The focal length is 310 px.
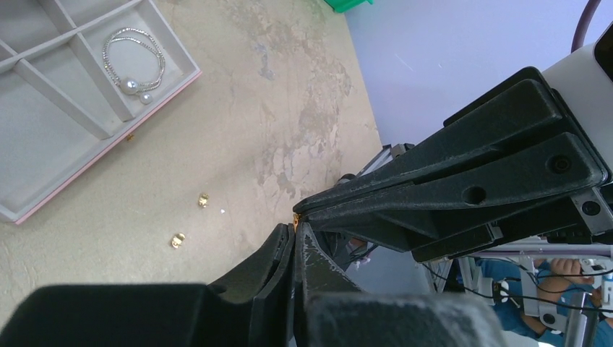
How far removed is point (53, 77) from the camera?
25.5 centimetres

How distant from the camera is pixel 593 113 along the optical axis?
13.0cm

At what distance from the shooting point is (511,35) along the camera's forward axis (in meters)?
0.61

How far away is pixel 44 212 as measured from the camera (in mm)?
246

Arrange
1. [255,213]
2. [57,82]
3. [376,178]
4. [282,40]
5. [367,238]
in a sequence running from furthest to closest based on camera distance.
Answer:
[282,40], [255,213], [57,82], [367,238], [376,178]

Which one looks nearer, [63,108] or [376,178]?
[376,178]

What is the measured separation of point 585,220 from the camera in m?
0.13

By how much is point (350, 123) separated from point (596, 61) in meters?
0.56

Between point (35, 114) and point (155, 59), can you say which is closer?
point (35, 114)

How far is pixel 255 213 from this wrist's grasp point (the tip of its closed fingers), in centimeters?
29.1

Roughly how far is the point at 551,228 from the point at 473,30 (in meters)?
0.63

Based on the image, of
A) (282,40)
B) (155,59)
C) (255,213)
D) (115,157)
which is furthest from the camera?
(282,40)

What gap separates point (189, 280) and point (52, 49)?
9.77 inches

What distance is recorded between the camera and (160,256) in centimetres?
31.6

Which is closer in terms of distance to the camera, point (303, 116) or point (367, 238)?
point (367, 238)

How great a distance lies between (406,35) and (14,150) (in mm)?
714

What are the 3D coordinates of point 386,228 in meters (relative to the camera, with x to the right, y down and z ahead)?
(0.043, 0.030, 0.176)

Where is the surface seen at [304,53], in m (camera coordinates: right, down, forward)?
(-0.012, -0.227, 0.575)

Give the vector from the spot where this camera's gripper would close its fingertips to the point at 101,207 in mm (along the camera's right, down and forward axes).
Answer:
(-182, 3, 131)

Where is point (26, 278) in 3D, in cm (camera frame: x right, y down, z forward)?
(-21.6, 7.7, 23.3)

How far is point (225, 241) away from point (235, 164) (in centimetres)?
10.0

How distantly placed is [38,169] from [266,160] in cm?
26.4

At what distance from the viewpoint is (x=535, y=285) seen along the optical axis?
2.399ft

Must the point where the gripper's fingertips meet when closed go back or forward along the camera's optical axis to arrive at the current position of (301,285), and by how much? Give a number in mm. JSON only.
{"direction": "back", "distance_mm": 73}

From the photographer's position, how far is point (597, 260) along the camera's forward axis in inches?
26.23

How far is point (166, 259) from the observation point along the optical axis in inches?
12.66

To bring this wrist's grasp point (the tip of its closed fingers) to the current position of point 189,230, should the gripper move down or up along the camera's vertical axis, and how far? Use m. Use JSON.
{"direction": "down", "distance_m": 0.035}
